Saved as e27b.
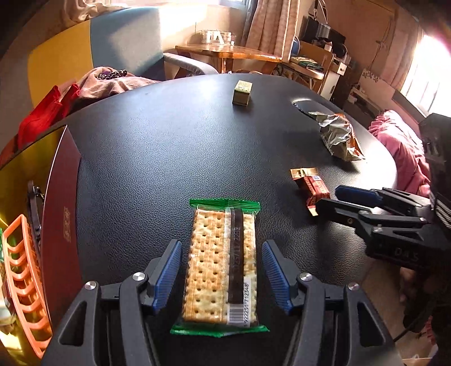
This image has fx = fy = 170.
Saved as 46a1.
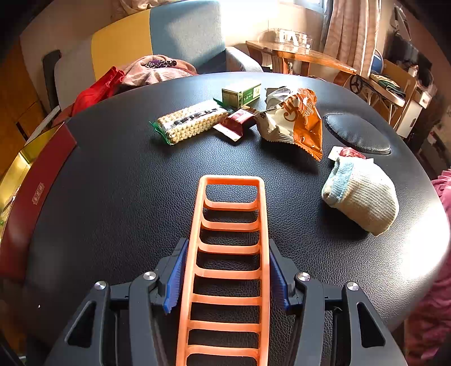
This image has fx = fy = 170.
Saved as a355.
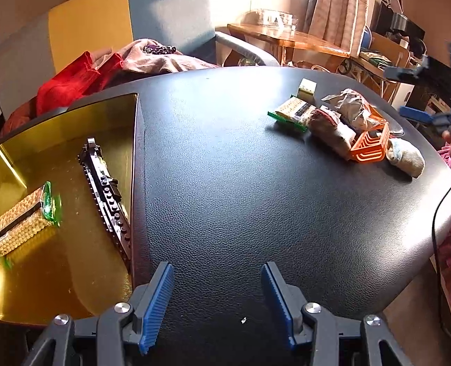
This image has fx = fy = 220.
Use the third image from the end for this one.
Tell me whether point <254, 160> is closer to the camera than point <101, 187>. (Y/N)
N
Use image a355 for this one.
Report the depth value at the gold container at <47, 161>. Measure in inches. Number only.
9.5
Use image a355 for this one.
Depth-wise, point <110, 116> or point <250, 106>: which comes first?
point <110, 116>
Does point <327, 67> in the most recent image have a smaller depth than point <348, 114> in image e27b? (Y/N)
Y
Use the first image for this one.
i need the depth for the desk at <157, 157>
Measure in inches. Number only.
7.7
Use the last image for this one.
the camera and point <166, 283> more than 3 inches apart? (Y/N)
Y
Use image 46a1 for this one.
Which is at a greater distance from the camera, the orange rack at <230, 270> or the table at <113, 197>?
table
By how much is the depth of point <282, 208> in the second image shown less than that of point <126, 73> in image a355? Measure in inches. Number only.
14.9
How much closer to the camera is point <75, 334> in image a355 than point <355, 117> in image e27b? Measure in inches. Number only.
62.9
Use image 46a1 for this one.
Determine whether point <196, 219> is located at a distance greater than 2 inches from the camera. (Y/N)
Y
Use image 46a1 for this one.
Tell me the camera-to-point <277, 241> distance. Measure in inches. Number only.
5.1
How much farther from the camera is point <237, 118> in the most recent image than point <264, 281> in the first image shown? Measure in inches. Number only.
7.7
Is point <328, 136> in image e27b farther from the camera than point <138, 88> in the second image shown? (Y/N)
N
